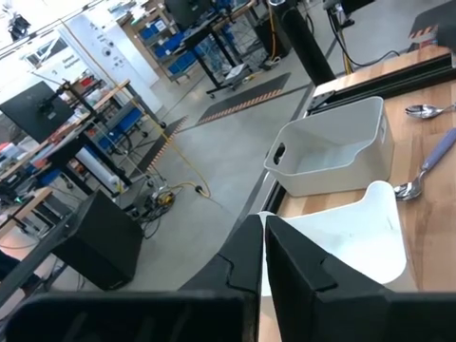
**Question:** The spoon near <408, 190> closer than 90 cm to the fingertips?
**Answer:** Yes

